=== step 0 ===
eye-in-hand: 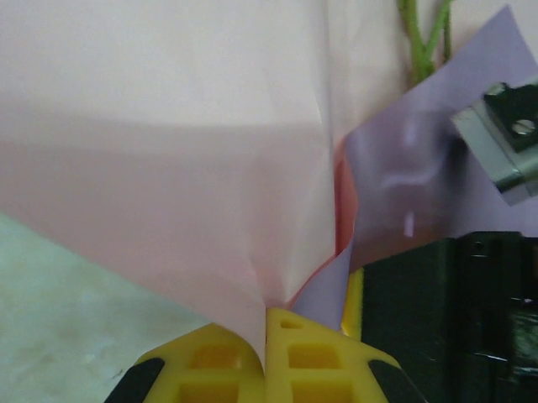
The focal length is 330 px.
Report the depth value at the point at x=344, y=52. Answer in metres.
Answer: 0.19 metres.
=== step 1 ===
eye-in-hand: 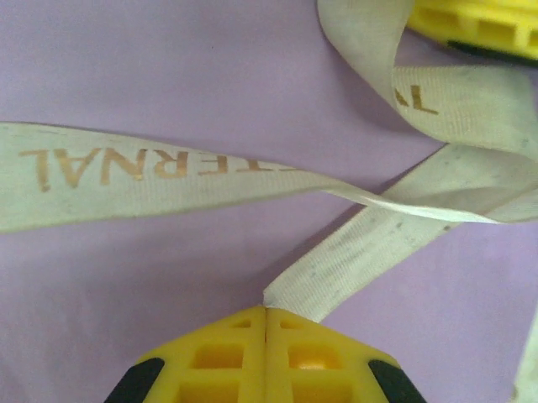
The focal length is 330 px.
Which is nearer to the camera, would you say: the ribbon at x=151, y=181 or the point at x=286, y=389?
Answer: The point at x=286, y=389.
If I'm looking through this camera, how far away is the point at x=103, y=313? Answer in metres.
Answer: 0.11 metres.
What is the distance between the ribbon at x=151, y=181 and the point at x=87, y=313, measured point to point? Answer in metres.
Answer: 0.05 metres.
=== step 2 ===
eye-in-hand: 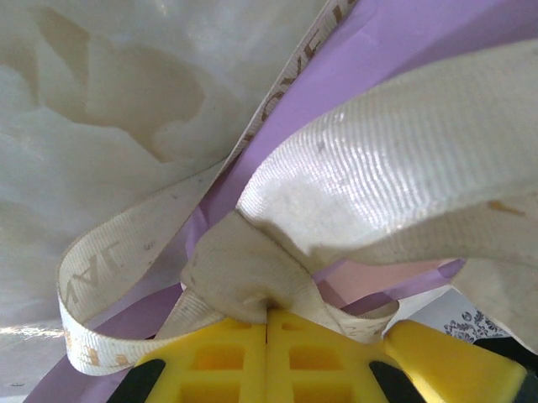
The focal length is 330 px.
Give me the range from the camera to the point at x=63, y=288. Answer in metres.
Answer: 0.09 metres.
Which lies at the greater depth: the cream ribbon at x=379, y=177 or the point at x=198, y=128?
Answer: The point at x=198, y=128.
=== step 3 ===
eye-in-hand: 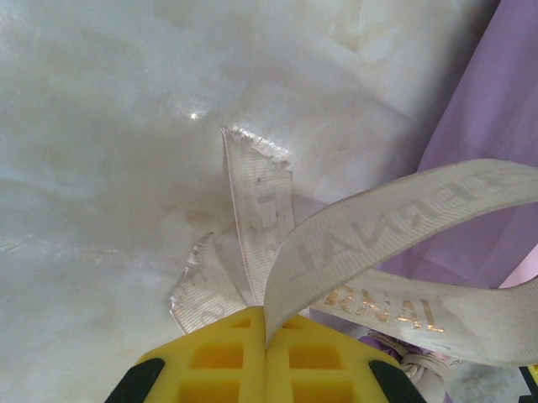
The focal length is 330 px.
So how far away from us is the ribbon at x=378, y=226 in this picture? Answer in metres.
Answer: 0.07 metres.
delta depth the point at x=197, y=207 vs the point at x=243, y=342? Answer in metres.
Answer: 0.04 metres.
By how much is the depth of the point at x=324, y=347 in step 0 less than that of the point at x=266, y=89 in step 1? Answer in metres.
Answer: 0.03 metres.
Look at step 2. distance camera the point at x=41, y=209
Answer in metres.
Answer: 0.09 metres.
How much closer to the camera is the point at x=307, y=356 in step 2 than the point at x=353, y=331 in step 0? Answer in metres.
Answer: 0.07 metres.
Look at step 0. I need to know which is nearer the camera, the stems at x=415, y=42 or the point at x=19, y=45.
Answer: The point at x=19, y=45.
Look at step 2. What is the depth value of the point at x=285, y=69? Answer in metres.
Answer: 0.09 metres.
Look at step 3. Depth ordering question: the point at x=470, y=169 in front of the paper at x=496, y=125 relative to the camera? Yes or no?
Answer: Yes.
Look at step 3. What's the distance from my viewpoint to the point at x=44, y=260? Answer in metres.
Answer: 0.10 metres.
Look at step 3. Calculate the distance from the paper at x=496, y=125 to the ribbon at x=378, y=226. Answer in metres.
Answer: 0.08 metres.
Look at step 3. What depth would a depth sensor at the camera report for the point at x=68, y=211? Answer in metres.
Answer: 0.09 metres.
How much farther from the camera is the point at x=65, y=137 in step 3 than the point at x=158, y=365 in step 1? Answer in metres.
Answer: 0.02 metres.
